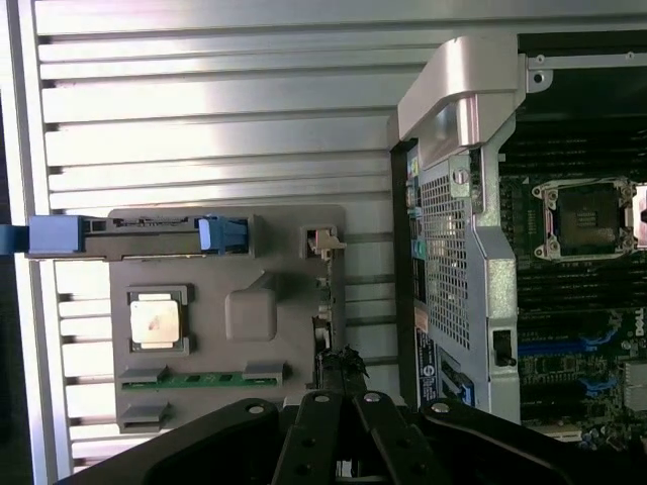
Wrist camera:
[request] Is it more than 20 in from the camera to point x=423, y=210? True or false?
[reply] false
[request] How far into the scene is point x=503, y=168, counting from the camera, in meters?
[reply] ~0.360 m
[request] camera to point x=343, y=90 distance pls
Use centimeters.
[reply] ~37.1 cm
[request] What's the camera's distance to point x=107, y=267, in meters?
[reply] ~0.371 m
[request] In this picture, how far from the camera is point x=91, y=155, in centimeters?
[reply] ~37.0 cm
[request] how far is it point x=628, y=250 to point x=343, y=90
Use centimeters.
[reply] ~30.3 cm
